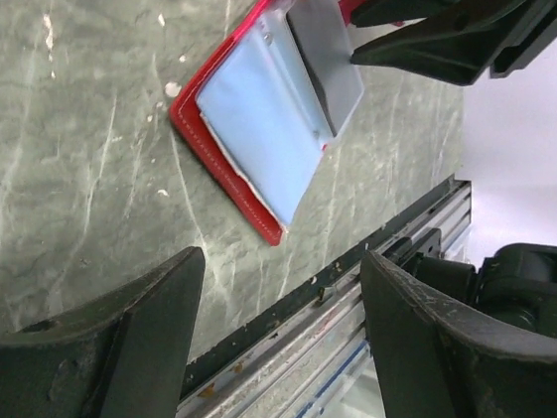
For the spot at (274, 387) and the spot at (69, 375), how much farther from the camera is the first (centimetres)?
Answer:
19.3 centimetres
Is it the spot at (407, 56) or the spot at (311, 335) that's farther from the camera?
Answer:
the spot at (311, 335)
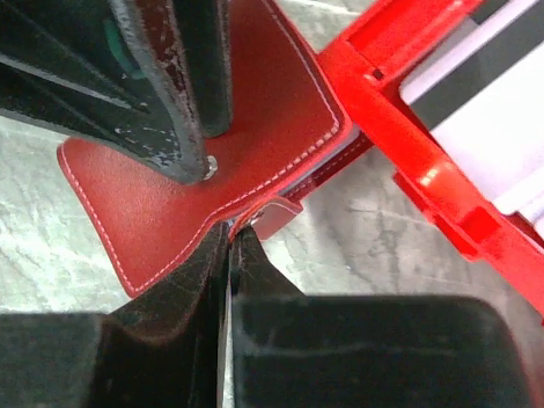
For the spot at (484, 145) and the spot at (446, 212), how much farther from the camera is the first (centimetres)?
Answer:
5.9 centimetres
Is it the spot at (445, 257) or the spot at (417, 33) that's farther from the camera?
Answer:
the spot at (445, 257)
